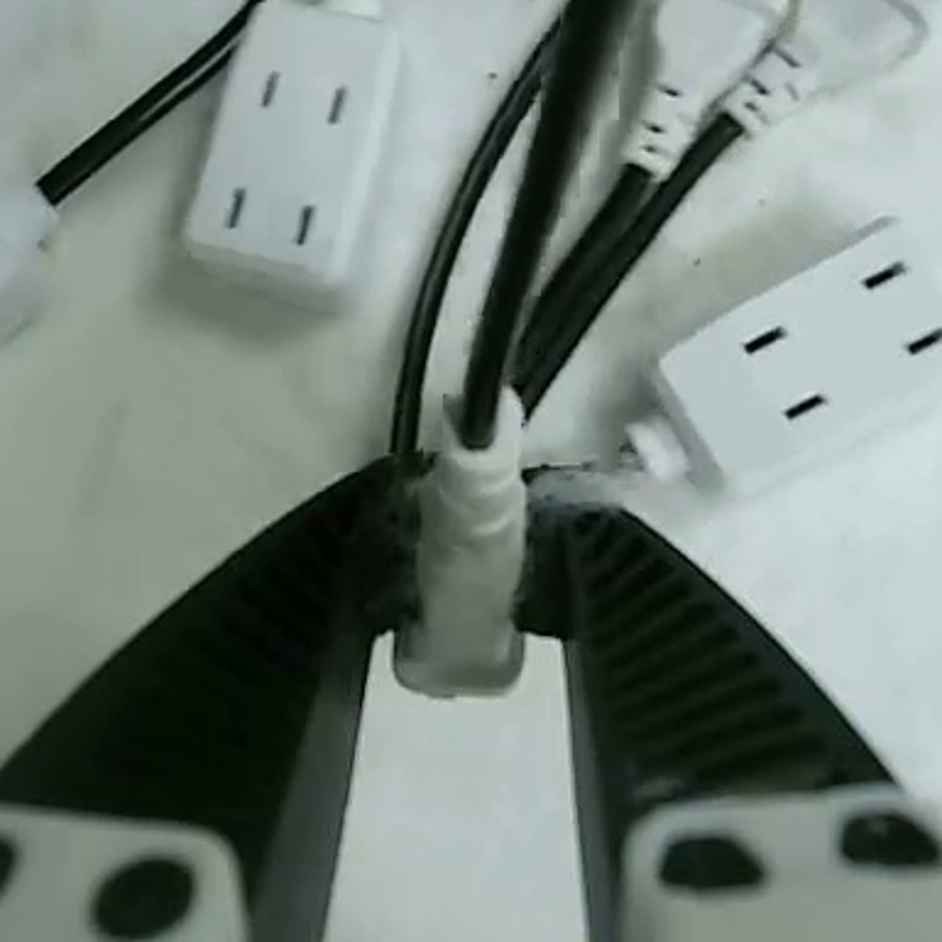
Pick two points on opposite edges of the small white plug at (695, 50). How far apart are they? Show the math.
Physical size ≈ 1.8 cm
Endpoints: (654, 19), (735, 82)
Size in pixels = √((735 − 654)² + (82 − 19)²) = 103 px
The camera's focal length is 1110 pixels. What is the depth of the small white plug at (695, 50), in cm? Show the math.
Distance = focal length × physical size ÷ size in pixels = 1110 × 1.8 ÷ 103 = 19.4 cm
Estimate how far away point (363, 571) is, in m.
0.119
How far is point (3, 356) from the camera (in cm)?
20.0
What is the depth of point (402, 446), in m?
0.189
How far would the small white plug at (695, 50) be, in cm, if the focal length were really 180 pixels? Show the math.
Distance = focal length × physical size ÷ size in pixels = 180 × 1.8 ÷ 103 = 3.1 cm
